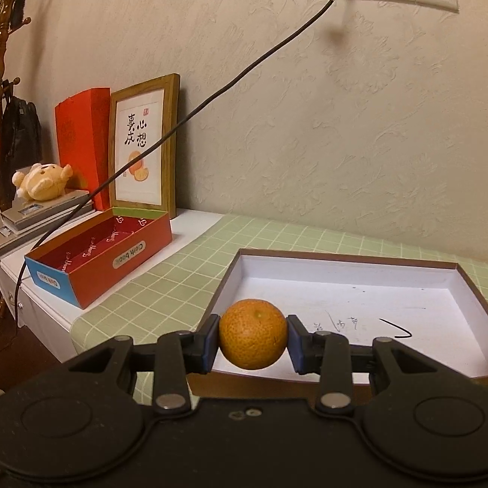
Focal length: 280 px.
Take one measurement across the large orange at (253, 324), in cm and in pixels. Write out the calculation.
True span ~ 3.6 cm
Edge pixels: (253, 298), (253, 369)
Apparent span = 369 - 298 = 71 px
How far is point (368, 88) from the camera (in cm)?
41.2
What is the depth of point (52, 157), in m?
0.919
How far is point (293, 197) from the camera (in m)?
0.573
